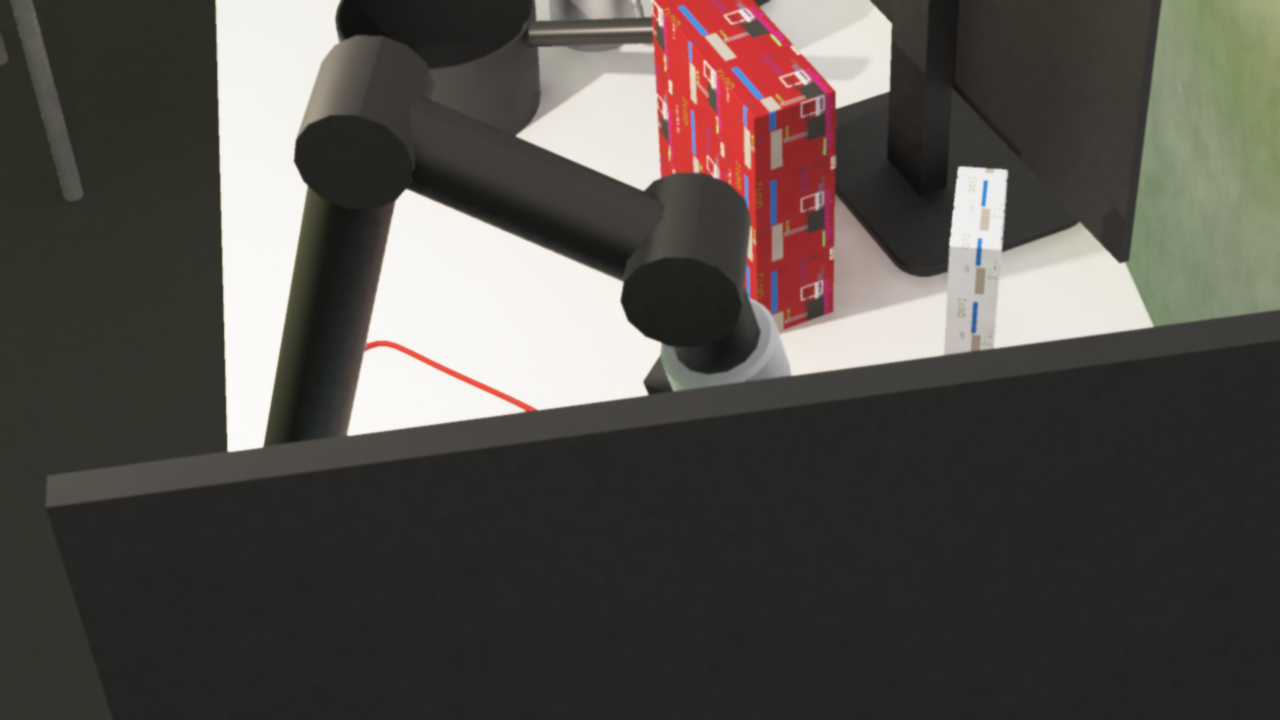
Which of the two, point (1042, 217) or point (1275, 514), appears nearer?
point (1275, 514)

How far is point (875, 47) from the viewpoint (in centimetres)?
210.6

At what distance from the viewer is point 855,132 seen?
2004 millimetres

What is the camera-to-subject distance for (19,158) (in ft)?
11.518

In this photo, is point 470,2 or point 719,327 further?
point 470,2

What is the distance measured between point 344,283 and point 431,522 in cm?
27.1

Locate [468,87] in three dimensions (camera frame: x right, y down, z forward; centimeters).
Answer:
(-14.2, -22.5, 197.1)

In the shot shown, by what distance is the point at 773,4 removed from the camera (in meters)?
2.161

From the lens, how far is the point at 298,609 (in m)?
1.130

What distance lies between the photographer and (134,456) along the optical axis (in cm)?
304.9

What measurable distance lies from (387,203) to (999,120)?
0.689m

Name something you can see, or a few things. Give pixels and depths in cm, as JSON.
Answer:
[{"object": "monitor", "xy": [1029, 94], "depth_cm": 176.3}]

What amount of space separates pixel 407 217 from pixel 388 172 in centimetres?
70.6

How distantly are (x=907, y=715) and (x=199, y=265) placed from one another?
2218mm

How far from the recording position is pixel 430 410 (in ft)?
5.901

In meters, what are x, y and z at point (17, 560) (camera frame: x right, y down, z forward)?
(-0.764, 0.246, 2.927)

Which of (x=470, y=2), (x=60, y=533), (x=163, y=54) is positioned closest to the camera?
(x=60, y=533)

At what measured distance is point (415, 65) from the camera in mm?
1288
